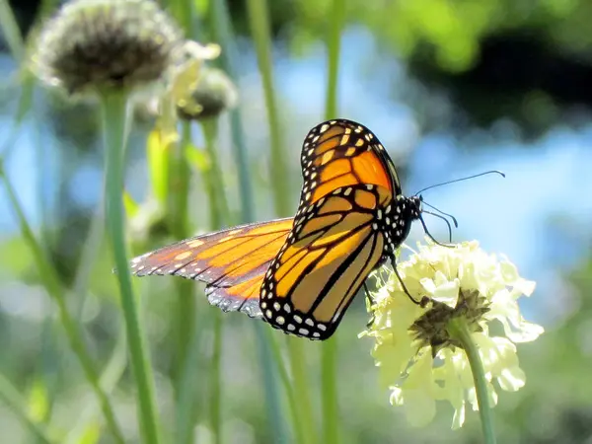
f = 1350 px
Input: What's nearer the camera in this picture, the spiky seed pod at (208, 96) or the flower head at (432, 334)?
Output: The flower head.
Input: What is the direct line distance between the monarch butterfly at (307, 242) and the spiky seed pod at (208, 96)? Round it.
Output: 8 centimetres.
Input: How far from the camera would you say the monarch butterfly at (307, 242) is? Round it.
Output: 26 centimetres.
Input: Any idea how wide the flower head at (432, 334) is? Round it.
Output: 3 centimetres.
